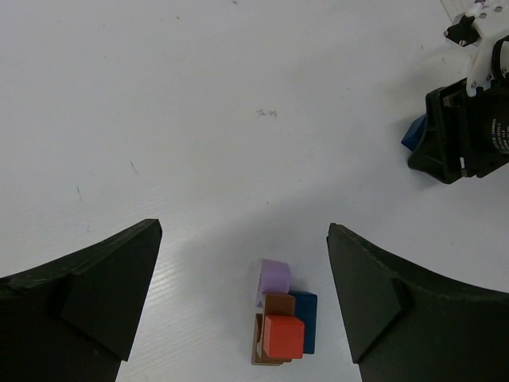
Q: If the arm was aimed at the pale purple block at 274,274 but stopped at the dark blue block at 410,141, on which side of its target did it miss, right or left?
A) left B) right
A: B)
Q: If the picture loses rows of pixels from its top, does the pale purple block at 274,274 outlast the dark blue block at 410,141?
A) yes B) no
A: A)
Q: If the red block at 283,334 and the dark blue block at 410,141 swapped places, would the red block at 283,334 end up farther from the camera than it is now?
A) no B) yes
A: B)
